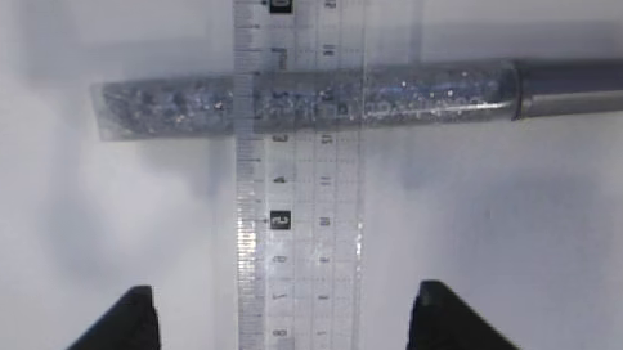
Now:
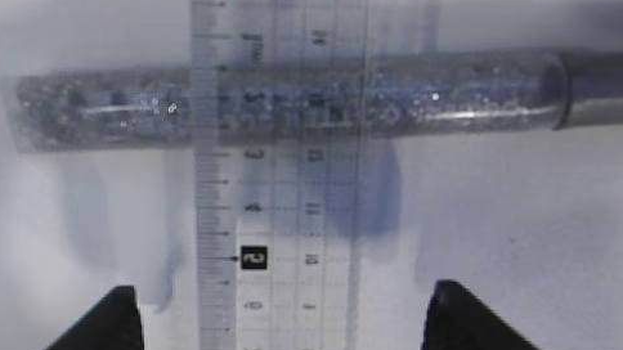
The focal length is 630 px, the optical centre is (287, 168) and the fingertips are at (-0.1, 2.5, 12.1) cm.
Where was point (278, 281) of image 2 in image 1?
[298, 238]
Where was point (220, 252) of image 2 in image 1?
[254, 215]
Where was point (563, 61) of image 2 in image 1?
[516, 66]
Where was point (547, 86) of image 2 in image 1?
[504, 86]
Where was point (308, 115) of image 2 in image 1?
[320, 108]
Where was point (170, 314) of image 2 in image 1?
[216, 263]
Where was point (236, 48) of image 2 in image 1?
[267, 58]
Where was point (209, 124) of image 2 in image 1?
[246, 116]
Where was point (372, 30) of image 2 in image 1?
[368, 44]
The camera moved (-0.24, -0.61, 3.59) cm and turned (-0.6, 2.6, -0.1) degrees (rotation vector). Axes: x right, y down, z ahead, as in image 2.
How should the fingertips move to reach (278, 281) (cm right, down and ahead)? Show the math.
In image 1: (298, 238)
Lens distortion: small
With the camera's turn undone = (298, 238) rotated by (0.6, -2.6, 0.1) degrees = (269, 231)
Parallax in y = 231 − 281 = -50 px
Pixels from centre = 231 − 168 = 63 px
Depth = (focal length × move down − pixels from centre × move ahead) ÷ parallax = (630 × (-0.61) − 63 × 3.59) ÷ (-50) = (-384.3 − 226.17) ÷ (-50) = -610.47 ÷ (-50) = 12.2 cm
Right of the camera = (x − centre x) × depth ÷ focal length = (278 − 287) × 12.2 ÷ 630 = -0.2 cm
Down from the camera = (y − centre y) × depth ÷ focal length = (281 − 168) × 12.2 ÷ 630 = 2.2 cm
Offset = (right, down, depth) − fingertips = (-0.2, 2.2, 12.2) − (-0.1, 2.5, 12.1) = (-0.1, -0.3, 0.1) cm
Between the fingers? yes
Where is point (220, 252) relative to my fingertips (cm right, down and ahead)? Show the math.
In image 1: (254, 215)
Lens distortion: small
With the camera's turn undone = (254, 215) rotated by (0.6, -2.6, 0.1) degrees = (225, 208)
Parallax in y = 208 − 252 = -44 px
Pixels from centre = 208 − 168 = 40 px
Depth = (focal length × move down − pixels from centre × move ahead) ÷ parallax = (630 × (-0.61) − 40 × 3.59) ÷ (-44) = (-384.3 − 143.6) ÷ (-44) = -527.9 ÷ (-44) = 12.0 cm
Right of the camera = (x − centre x) × depth ÷ focal length = (220 − 287) × 12.0 ÷ 630 = -1.3 cm
Down from the camera = (y − centre y) × depth ÷ focal length = (252 − 168) × 12.0 ÷ 630 = 1.6 cm
Offset = (right, down, depth) − fingertips = (-1.3, 1.6, 12.0) − (-0.1, 2.5, 12.1) = (-1.2, -0.9, -0.1) cm
Between the fingers? yes
